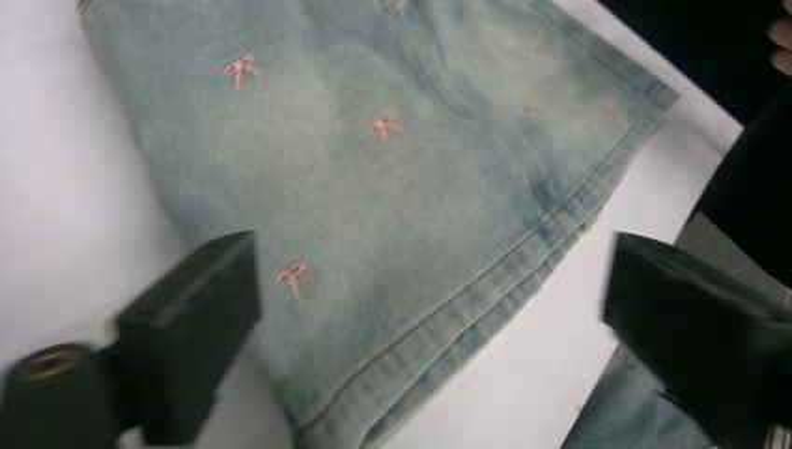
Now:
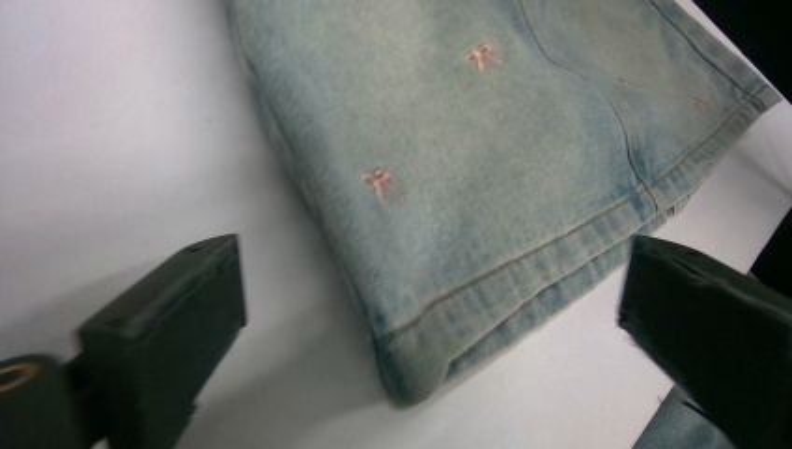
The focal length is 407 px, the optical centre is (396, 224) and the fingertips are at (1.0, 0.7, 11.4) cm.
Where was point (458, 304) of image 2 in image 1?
[375, 372]
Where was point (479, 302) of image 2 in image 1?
[396, 364]
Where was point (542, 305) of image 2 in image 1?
[462, 348]
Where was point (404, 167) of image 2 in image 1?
[319, 253]
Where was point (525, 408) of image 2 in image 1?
[452, 446]
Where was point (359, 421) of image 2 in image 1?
out of view
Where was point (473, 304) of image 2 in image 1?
[390, 368]
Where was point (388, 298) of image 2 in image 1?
[303, 391]
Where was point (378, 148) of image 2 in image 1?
[293, 241]
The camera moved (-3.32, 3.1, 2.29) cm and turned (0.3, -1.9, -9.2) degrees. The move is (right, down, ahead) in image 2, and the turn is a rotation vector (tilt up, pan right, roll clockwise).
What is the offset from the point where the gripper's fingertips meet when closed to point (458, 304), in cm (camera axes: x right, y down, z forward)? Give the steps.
In image 1: (375, 372)
Lens distortion: small
Without the rotation = (375, 372) rotated by (-0.3, 1.9, 9.2) degrees = (365, 370)
Shift in x = 365 - 458 = -93 px
Pixels from centre = 365 - 396 = -31 px
Depth = (focal length * move right - pixels from centre * move ahead) / shift = (407 * (-3.32) - (-31) * 2.29) / (-93) = (-1351.24 - (-70.99)) / (-93) = -1280.25 / (-93) = 13.8 cm
Right of the camera = (x - centre x) * depth / focal length = (458 - 396) * 13.8 / 407 = 2.1 cm
Down from the camera = (y - centre y) * depth / focal length = (304 - 224) * 13.8 / 407 = 2.7 cm
From the fingertips = (right, down, depth) - fingertips = (2.1, 2.7, 13.8) - (1.0, 0.7, 11.4) = (1.1, 2.0, 2.4) cm
Is that point where the fingertips would close? no
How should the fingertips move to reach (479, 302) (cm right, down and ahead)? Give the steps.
In image 1: (396, 364)
Lens distortion: small
Without the rotation = (396, 364) rotated by (-0.3, 1.9, 9.2) degrees = (387, 366)
Shift in x = 387 - 479 = -92 px
Pixels from centre = 387 - 396 = -9 px
Depth = (focal length * move right - pixels from centre * move ahead) / shift = (407 * (-3.32) - (-9) * 2.29) / (-92) = (-1351.24 - (-20.61)) / (-92) = -1330.63 / (-92) = 14.5 cm
Right of the camera = (x - centre x) * depth / focal length = (479 - 396) * 14.5 / 407 = 3.0 cm
Down from the camera = (y - centre y) * depth / focal length = (302 - 224) * 14.5 / 407 = 2.8 cm
From the fingertips = (right, down, depth) - fingertips = (3.0, 2.8, 14.5) - (1.0, 0.7, 11.4) = (2.0, 2.1, 3.1) cm
Is that point where the fingertips would close? no
